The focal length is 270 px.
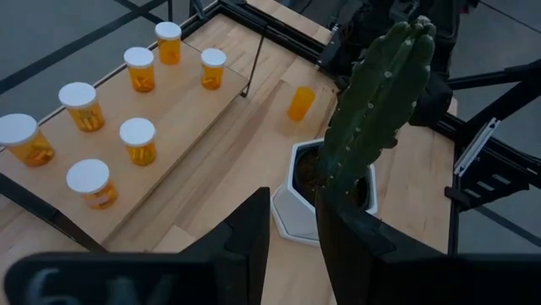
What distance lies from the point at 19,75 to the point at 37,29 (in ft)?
1.289

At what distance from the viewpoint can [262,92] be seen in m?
0.632

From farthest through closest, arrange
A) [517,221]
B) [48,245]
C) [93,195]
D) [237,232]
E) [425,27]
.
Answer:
[517,221]
[48,245]
[93,195]
[425,27]
[237,232]

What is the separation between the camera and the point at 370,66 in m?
0.253

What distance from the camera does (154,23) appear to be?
6.409ft

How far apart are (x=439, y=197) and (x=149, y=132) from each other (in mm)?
605

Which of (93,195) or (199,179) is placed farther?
(199,179)

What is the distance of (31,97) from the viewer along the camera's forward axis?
1416 millimetres

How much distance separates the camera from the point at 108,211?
374mm

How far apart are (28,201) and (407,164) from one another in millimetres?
660

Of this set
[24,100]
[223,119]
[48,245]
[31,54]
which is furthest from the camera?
[31,54]

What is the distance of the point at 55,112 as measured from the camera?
459 millimetres

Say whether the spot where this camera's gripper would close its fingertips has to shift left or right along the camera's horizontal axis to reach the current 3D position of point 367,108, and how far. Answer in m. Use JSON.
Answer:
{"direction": "right", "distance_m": 0.079}

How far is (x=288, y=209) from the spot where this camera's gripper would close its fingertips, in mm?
304

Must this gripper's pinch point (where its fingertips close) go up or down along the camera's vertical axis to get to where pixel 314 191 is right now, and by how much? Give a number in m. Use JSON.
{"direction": "down", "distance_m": 0.031}

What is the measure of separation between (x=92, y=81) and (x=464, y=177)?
1.829 m

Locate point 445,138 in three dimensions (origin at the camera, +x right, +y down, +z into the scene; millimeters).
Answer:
(460, -44, 723)

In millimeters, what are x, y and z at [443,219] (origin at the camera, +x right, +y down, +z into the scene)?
(364, 138, 577)

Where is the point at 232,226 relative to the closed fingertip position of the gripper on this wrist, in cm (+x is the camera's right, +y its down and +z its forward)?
(-2.0, 0.0, -3.8)

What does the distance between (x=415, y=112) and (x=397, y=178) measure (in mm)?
208

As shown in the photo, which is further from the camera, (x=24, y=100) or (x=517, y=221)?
(x=517, y=221)

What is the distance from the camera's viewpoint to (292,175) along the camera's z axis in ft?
1.226

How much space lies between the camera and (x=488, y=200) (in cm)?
79.1

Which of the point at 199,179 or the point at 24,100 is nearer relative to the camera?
the point at 199,179

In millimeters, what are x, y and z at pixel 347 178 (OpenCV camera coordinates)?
(92, 29, 339)

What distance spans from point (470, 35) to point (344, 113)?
3.578 meters

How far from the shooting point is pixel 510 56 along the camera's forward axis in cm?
290.4
